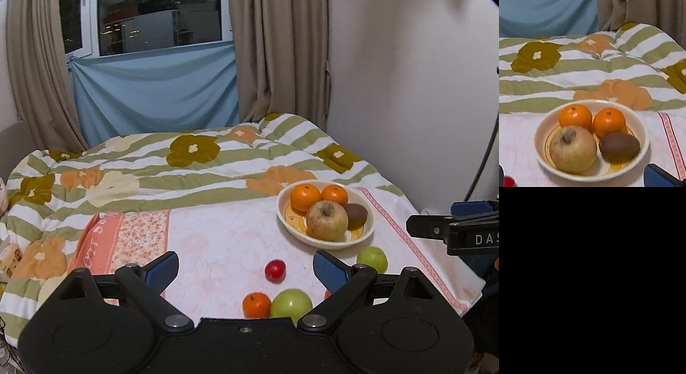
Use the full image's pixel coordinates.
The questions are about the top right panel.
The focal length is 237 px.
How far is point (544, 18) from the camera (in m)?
1.543
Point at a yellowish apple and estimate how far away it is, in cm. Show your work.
Location: (573, 149)
Edges: (563, 171), (579, 126)
Size in pixels = √((579 − 563)² + (171 − 126)²) = 48 px
Physical size ≈ 7.1 cm
Depth = focal length × physical size / size in pixels = 237 × 7.1 / 48 = 35.1 cm
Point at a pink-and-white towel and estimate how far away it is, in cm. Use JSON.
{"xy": [512, 144], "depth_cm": 44.0}
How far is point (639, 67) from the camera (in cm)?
93.0
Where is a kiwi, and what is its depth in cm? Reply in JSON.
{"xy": [620, 147], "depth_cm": 36.3}
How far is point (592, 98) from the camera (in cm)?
85.4
